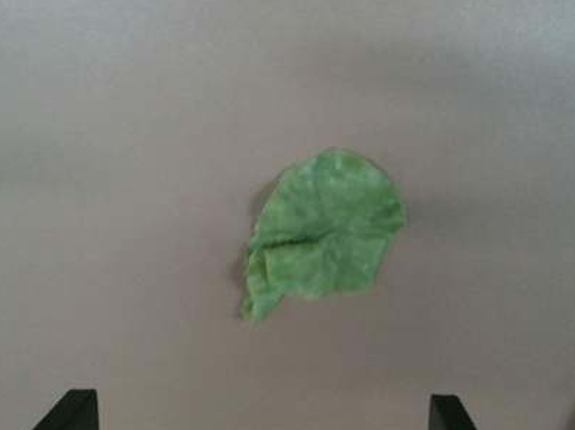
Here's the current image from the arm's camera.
Need depth of the spot at [154, 132] from the camera. No need to be exact.

392 millimetres

How far into the scene is the spot at [358, 252], counting from the camera? No need to be exact.

423 millimetres

Along the viewing direction, how far away is the spot at [273, 51]? No need to be exact.

378 millimetres

Under 990 millimetres from the camera, the spot at [390, 417]? True or false?

True

